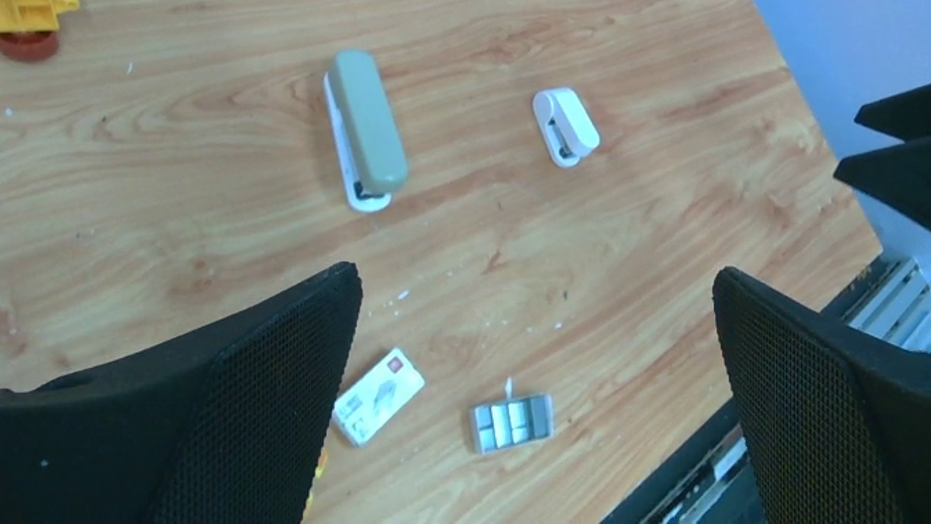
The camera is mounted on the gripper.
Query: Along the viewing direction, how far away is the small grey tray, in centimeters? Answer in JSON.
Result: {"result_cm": 41.6}
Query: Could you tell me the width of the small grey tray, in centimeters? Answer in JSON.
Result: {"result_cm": 3.0}
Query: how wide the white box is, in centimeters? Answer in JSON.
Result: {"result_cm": 2.9}
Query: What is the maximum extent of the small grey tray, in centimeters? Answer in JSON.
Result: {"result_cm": 5.7}
